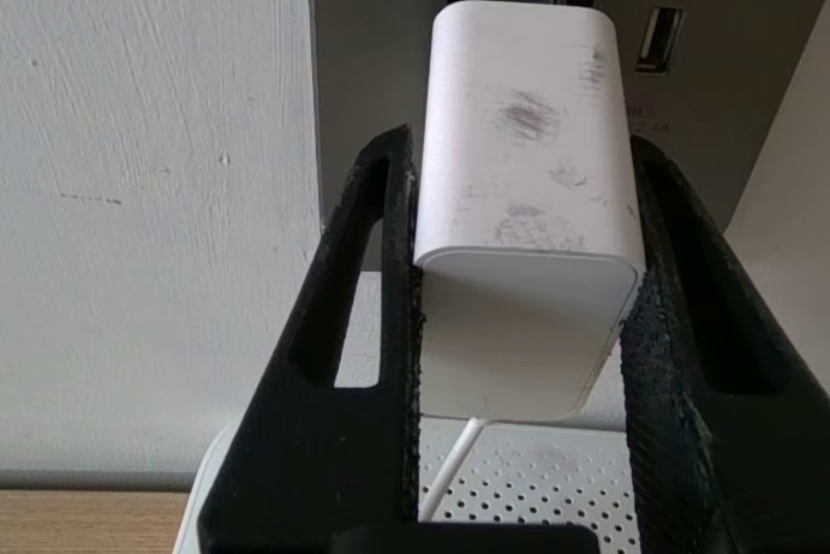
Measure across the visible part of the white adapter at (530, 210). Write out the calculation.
Actual span ≈ 2.9 cm
Edge pixels: (418, 210), (637, 210)
Span in pixels = 637 - 418 = 219 px
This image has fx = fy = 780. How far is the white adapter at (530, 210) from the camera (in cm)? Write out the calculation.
Depth = focal length * actual span / span in pixels = 780 * 2.9 / 219 = 10.3 cm
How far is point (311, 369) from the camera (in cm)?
8.6
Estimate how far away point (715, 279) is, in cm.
9.8
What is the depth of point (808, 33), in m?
0.138
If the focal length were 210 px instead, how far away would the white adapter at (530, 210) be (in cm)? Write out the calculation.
Depth = focal length * actual span / span in pixels = 210 * 2.9 / 219 = 2.8 cm
